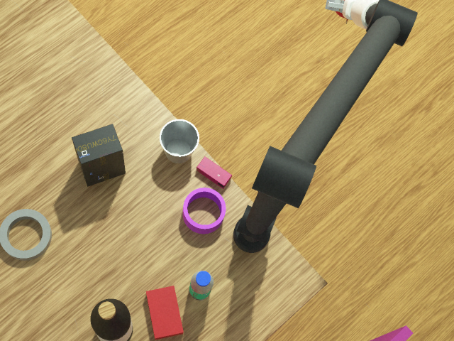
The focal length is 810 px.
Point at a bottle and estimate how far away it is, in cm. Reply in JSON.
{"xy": [111, 320], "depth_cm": 147.5}
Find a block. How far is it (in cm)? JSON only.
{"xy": [164, 312], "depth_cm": 171.1}
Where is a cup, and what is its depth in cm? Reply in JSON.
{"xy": [179, 140], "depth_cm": 186.1}
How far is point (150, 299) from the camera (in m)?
1.717
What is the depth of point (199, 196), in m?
1.816
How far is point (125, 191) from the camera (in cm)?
181.8
